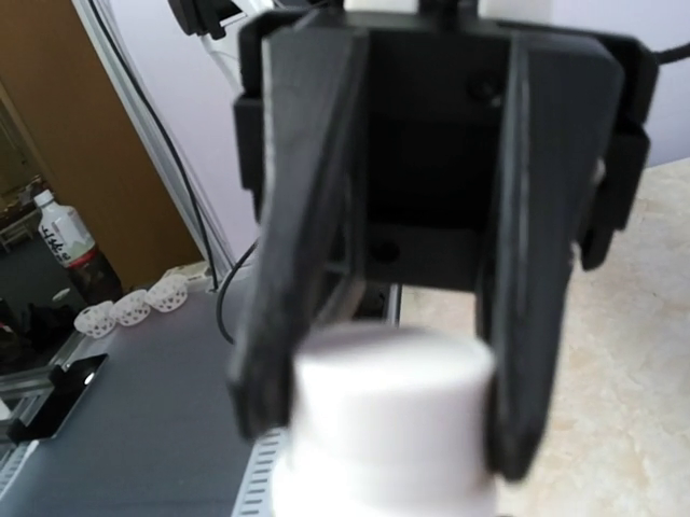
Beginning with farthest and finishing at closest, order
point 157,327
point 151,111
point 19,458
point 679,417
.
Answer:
point 157,327 → point 151,111 → point 19,458 → point 679,417

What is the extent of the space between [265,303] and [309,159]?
0.026m

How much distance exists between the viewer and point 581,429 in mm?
382

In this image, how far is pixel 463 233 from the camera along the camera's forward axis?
0.428ft

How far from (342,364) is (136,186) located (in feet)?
5.113

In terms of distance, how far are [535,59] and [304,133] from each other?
0.045 meters

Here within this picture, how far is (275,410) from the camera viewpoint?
0.071 m

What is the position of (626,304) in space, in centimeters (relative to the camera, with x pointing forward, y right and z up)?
(47.3, 26.5, -4.2)

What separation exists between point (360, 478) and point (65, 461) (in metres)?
0.640

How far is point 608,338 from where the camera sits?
0.448m

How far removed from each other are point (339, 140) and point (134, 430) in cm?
58.8

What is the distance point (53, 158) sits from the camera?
148.0 cm

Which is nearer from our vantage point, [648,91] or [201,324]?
[648,91]

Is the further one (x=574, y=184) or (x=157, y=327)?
(x=157, y=327)

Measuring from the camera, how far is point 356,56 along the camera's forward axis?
0.330 feet

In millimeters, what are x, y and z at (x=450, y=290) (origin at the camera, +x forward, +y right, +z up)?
(142, 29, -8)

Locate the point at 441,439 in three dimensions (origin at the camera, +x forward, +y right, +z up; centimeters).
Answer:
(6.3, 1.2, -2.2)

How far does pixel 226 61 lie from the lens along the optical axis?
45.0 centimetres

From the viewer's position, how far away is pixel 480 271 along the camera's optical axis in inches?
5.23

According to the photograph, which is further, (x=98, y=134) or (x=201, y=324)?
(x=98, y=134)

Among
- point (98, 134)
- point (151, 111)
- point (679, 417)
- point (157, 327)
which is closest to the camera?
point (679, 417)

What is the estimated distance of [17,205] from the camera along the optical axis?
360.6 centimetres

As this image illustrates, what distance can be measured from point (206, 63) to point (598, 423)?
24.80 inches
